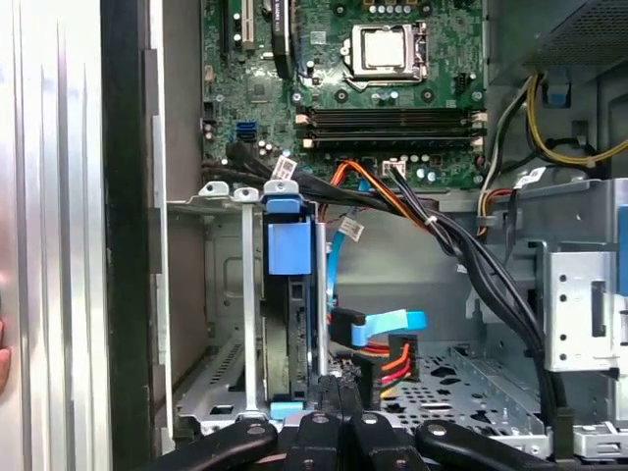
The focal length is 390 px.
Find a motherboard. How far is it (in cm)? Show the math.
Location: (319, 82)
Edge pixels: (203, 94), (484, 94)
Span in pixels = 484 − 203 = 281 px
True span ≈ 24.2 cm
Depth = focal length × true span ÷ span in pixels = 390 × 24.2 ÷ 281 = 33.6 cm
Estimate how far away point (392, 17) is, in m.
0.333
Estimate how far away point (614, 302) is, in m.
0.194
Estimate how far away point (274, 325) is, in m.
0.203
